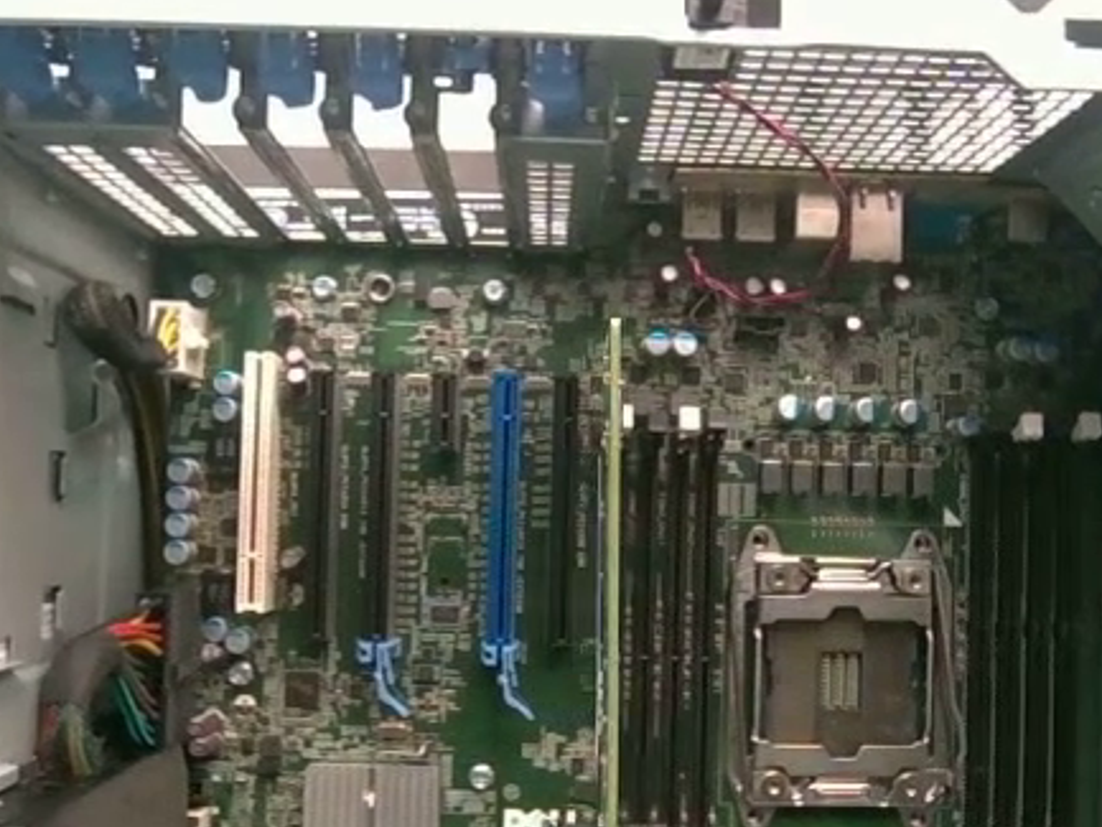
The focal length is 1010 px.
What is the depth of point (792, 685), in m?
0.34
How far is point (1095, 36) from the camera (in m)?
0.22
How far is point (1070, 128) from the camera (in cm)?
27.2
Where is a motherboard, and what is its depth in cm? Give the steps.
Location: (525, 548)
Opposite edges: (199, 626), (1095, 605)
Span in the image = sqrt((1095 - 199)^2 + (626 - 605)^2) = 896 px
Real span ≈ 30.8 cm
Distance from the camera = focal length * real span / span in the image = 1010 * 30.8 / 896 = 34.7 cm
